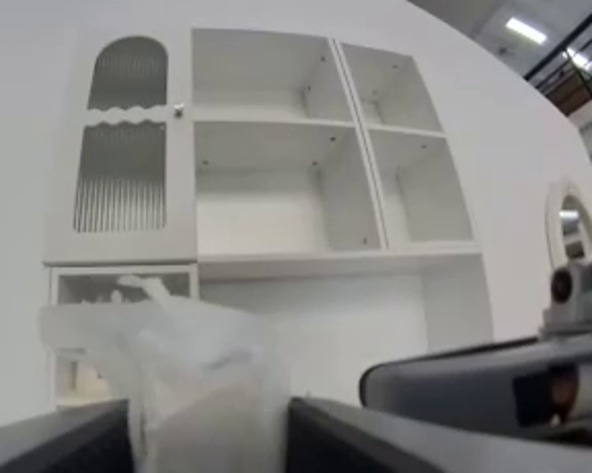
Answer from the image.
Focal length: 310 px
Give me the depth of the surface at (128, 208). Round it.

About 52 cm from the camera.

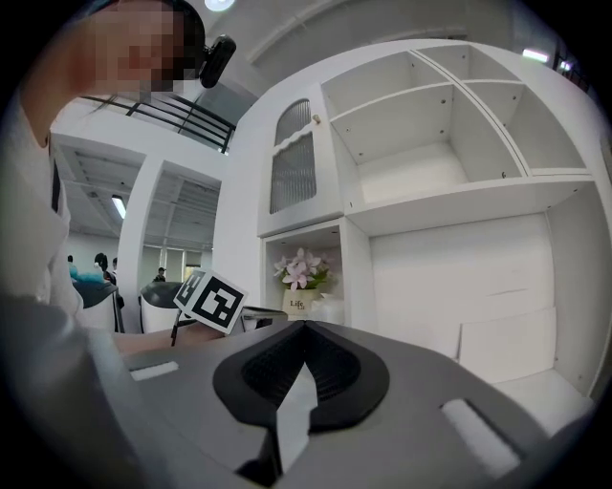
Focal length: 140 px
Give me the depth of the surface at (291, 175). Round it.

About 41 cm from the camera.

